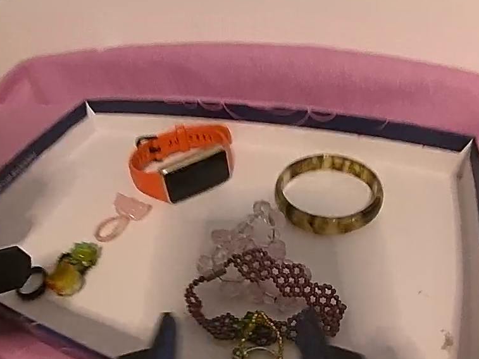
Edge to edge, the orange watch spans 2.5 inches.
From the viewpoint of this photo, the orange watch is 8.9 inches away.
